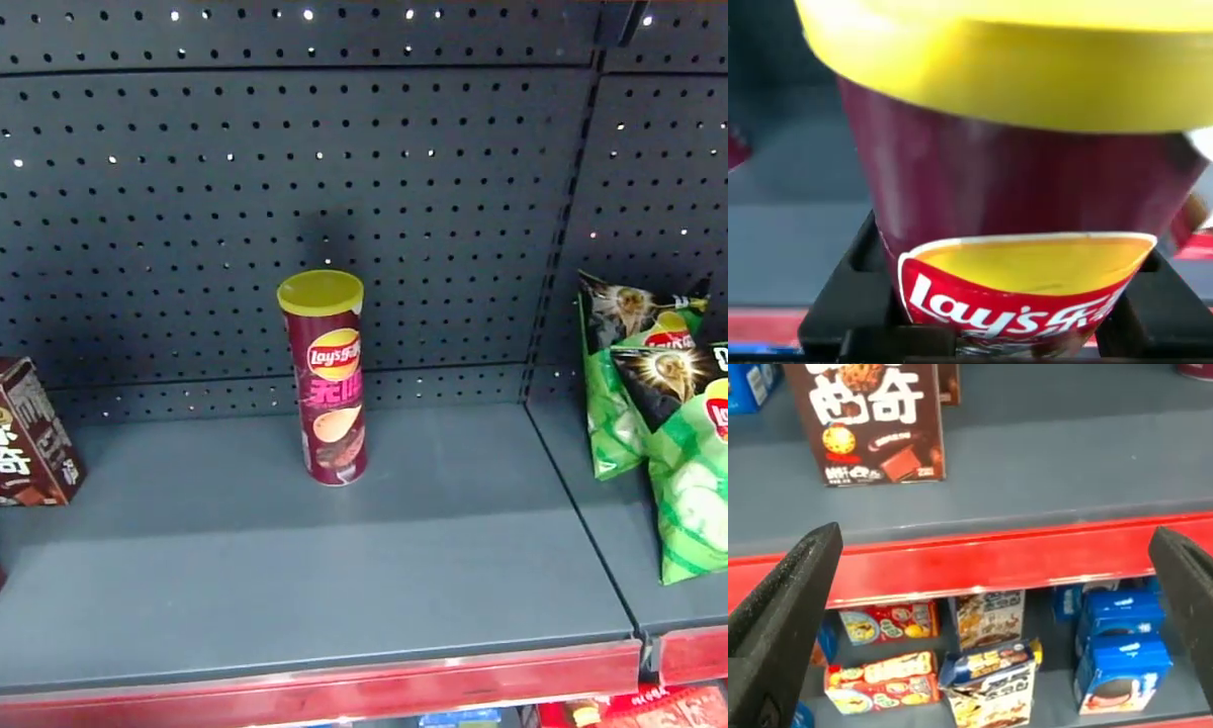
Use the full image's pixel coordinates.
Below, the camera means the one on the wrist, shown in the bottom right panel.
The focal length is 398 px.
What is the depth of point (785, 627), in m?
0.084
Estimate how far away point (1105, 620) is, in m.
0.500
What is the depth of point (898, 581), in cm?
26.2
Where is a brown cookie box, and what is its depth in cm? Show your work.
Pixel: (867, 404)
Edge pixels: (799, 412), (939, 404)
Size in pixels = √((939 − 799)² + (412 − 404)²) = 140 px
Real size ≈ 8.9 cm
Distance from the camera = focal length × real size / size in pixels = 398 × 8.9 / 140 = 25.3 cm
